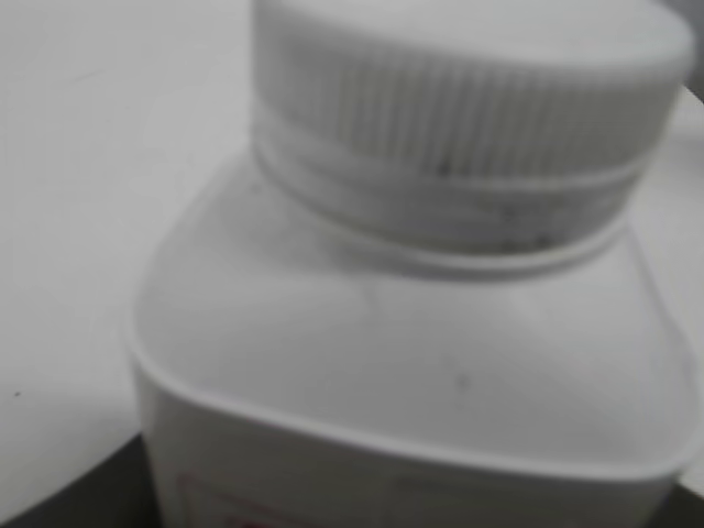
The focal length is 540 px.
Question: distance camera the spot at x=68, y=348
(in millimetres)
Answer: 201 mm

